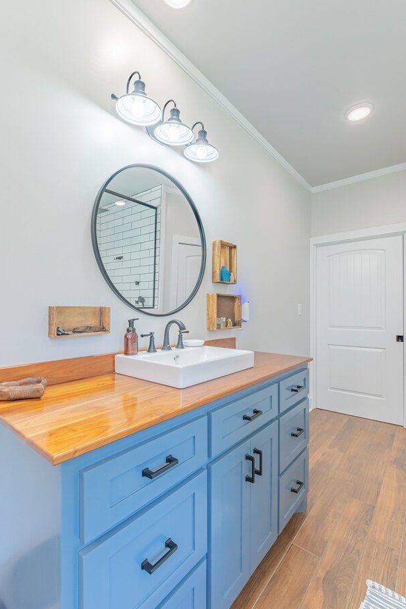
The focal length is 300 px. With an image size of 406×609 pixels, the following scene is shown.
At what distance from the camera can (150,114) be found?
142 centimetres

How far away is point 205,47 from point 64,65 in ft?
2.87

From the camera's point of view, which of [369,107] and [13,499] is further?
[369,107]

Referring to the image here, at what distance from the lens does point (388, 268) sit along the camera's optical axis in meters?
3.11

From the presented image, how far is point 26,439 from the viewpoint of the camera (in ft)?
2.10

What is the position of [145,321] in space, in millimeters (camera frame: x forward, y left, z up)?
(1515, 293, -87)

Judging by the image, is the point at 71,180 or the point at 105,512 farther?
the point at 71,180

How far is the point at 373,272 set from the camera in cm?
320

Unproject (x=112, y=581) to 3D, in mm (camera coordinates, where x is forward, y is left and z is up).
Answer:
(678, 208, -638)

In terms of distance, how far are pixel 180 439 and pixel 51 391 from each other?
50cm

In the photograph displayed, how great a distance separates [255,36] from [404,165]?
86.6 inches

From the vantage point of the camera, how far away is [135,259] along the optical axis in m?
1.48

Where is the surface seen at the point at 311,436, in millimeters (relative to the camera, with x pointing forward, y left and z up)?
(2781, -1020, -1237)

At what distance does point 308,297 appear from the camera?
11.4ft

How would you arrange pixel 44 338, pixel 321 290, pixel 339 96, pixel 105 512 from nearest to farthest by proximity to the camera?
pixel 105 512
pixel 44 338
pixel 339 96
pixel 321 290

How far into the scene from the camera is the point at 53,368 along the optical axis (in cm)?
113

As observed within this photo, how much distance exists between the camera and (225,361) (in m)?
1.27

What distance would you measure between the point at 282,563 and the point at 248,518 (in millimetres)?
466

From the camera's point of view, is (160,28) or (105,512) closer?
(105,512)

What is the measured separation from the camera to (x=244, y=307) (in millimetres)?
2197

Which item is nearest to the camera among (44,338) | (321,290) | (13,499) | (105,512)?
(105,512)

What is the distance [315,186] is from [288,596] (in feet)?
11.7

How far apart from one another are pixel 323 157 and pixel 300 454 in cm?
261
